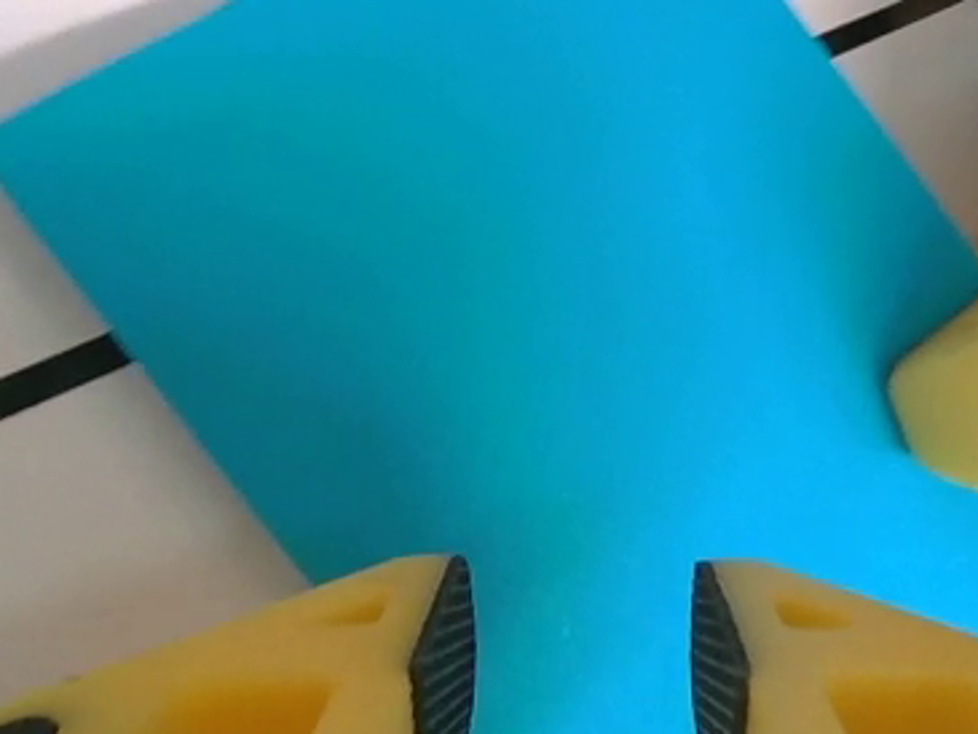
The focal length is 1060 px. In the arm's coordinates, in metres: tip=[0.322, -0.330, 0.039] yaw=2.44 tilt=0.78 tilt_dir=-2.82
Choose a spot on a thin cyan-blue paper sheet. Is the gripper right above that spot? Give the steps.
Thin cyan-blue paper sheet: at (499, 234)
Where the gripper would land: (456, 564)
Offset right in the image ≈ 0.004 m
Offset up in the image ≈ 0.039 m
Image right, in the arm's axes = (cos(yaw), sin(yaw)) = (cos(2.44), sin(2.44)) = (-0.764, 0.645)
Image up, in the arm's axes = (-sin(yaw), cos(yaw)) = (-0.645, -0.764)
Move = offset right × image right + offset up × image up = 0.004 × (-0.764, 0.645) + 0.039 × (-0.645, -0.764) = (-0.028, -0.027) m
Target = tip + move = (0.322, -0.330) + (-0.028, -0.027) = (0.294, -0.357) m
Length of the move = √((-0.028)² + (-0.027)²) = 0.039 m
Lined up (within 0.02 m)? 0.039 ≥ 0.02, so no
